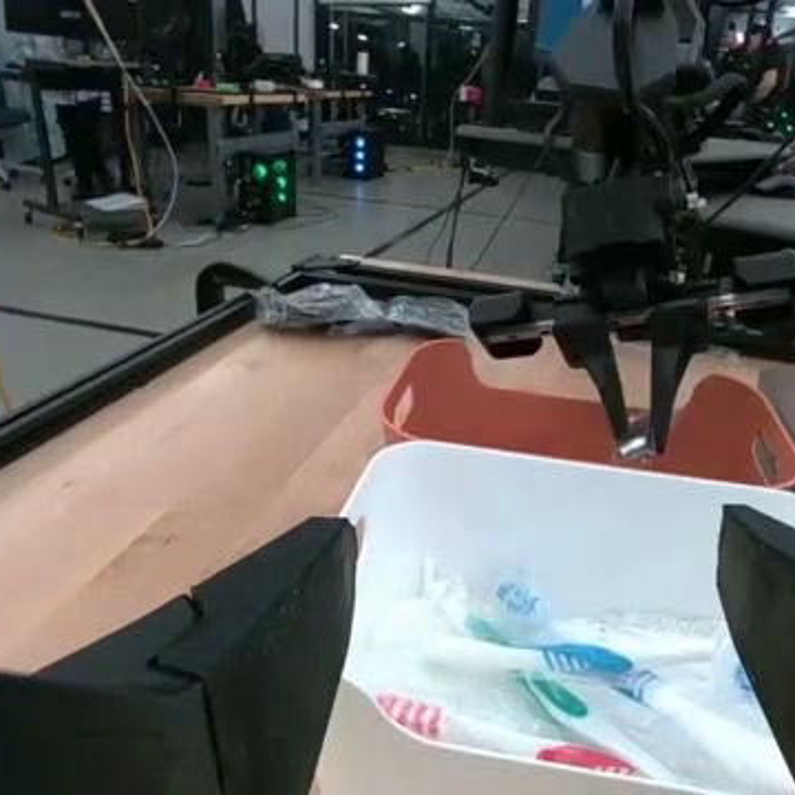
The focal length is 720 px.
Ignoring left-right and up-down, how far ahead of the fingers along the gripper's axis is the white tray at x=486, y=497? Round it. 8 in
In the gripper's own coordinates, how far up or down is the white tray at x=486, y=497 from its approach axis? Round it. down: 4 in
